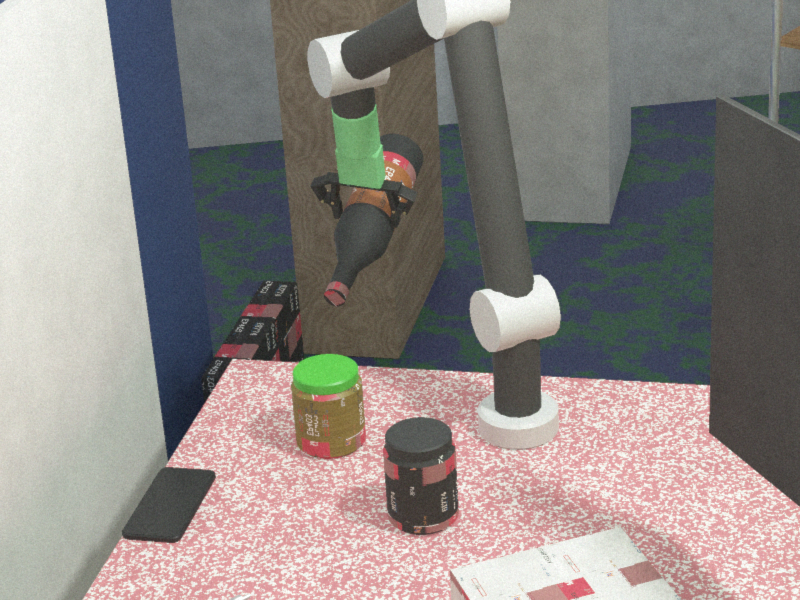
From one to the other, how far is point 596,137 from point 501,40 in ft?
1.089

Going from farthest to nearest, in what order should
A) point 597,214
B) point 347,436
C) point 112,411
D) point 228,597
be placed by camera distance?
1. point 597,214
2. point 112,411
3. point 347,436
4. point 228,597

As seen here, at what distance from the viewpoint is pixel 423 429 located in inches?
78.77

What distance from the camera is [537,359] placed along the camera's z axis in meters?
2.144

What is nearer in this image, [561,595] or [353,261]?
[561,595]

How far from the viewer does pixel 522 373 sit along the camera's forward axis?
213.7 centimetres

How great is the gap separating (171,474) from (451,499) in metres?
0.360

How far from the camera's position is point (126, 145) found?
3.219 metres

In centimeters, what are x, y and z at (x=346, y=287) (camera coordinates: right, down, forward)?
(-7.2, -1.7, 239.0)

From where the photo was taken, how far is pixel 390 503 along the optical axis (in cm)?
201.2

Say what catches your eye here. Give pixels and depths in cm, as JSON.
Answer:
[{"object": "phone", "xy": [169, 505], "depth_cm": 208.3}, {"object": "bottle", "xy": [370, 217], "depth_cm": 244.4}]

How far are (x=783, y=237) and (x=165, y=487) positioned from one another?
2.718 ft

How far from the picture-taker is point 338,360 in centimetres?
217.6

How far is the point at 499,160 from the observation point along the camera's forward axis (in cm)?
206.5

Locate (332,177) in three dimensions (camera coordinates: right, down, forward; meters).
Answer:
(-0.092, -0.167, 2.442)

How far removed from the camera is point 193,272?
11.826 ft

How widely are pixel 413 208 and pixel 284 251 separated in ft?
1.869

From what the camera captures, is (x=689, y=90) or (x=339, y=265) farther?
(x=689, y=90)
